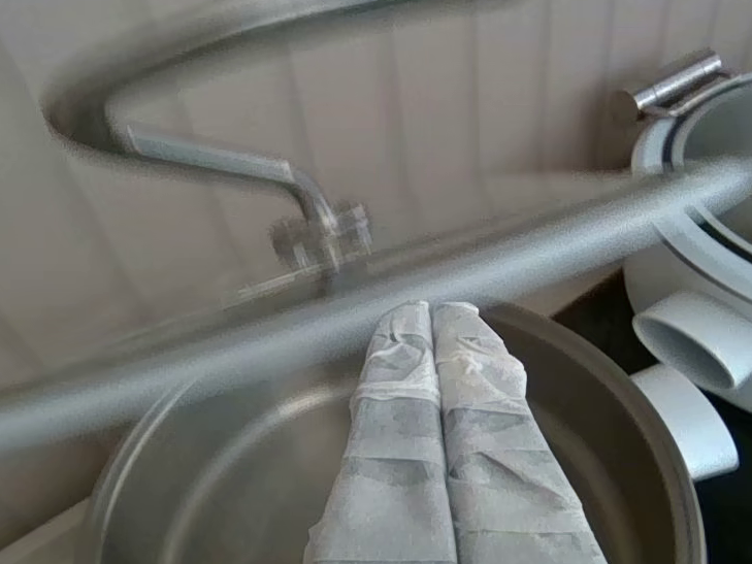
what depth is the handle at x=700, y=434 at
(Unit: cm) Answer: 37.4 centimeters, roughly.
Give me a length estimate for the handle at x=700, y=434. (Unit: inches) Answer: close to 2.8 inches
